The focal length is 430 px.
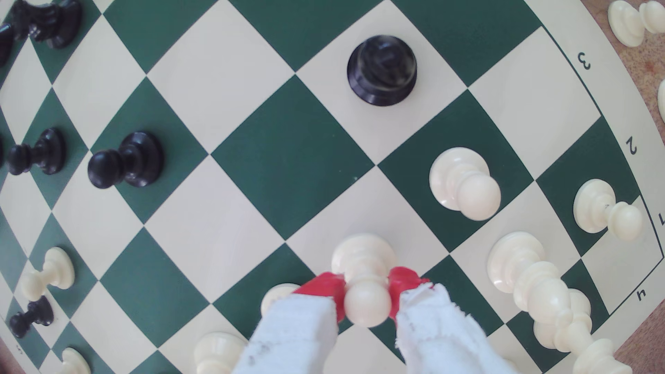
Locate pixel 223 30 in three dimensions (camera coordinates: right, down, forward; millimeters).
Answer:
(-40, -52, 120)

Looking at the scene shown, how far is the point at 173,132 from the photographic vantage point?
127 millimetres

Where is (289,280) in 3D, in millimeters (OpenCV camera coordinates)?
(-19, 27, 136)

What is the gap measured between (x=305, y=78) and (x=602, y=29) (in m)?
0.11

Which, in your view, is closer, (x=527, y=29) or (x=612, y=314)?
(x=527, y=29)

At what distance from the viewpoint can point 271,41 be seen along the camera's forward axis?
4.73 inches

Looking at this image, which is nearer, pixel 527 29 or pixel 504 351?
pixel 527 29

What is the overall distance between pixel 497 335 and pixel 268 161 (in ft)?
0.33

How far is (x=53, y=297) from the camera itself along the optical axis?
144mm

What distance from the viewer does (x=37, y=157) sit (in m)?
0.12

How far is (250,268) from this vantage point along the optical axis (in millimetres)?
135

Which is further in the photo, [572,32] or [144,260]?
[144,260]

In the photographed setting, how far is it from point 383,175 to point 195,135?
0.06 meters

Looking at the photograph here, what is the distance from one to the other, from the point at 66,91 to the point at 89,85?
1.4 centimetres

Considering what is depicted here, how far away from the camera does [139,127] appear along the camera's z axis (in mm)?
127

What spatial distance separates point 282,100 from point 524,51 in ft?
0.26

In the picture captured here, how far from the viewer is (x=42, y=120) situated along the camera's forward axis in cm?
12.7

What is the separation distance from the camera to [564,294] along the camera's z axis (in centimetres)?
9.5

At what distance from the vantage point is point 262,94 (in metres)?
0.12

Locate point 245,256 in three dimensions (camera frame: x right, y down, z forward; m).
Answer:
(-0.034, 0.020, 0.135)
